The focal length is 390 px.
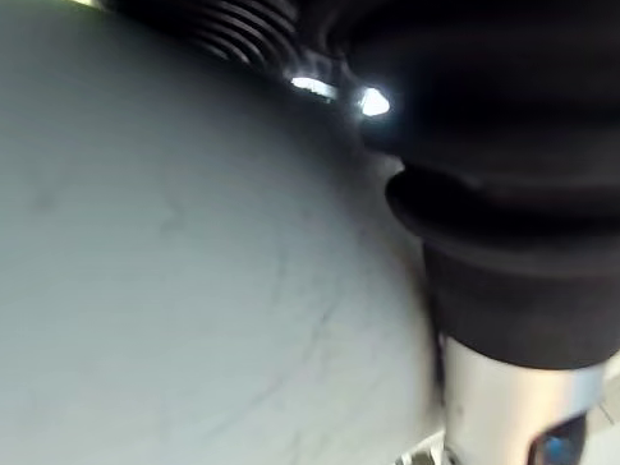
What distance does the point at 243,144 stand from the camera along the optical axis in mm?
68

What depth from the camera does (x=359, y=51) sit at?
6.0cm

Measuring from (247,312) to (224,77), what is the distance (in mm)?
42

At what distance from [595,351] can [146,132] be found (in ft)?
0.280

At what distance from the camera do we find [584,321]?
65 millimetres

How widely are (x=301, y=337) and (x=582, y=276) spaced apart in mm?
47

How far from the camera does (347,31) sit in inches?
2.47

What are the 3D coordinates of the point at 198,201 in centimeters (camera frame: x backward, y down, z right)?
(-6.3, -0.5, -1.7)

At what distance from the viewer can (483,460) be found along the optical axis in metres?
0.086

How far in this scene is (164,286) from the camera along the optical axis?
5.9cm

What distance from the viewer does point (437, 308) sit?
0.081 meters

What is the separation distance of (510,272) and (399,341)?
27 millimetres

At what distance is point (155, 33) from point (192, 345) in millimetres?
51

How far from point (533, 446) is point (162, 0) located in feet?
0.384

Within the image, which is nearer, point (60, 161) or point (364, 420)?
point (60, 161)

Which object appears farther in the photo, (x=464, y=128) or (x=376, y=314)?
(x=376, y=314)

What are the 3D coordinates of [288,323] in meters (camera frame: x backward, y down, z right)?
(-0.067, 0.016, -0.003)

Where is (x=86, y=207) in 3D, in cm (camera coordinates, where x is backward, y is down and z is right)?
(-5.7, -0.4, -3.2)

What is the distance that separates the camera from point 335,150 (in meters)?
0.073

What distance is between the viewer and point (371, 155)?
74 mm

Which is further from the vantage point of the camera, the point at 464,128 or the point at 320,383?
the point at 320,383
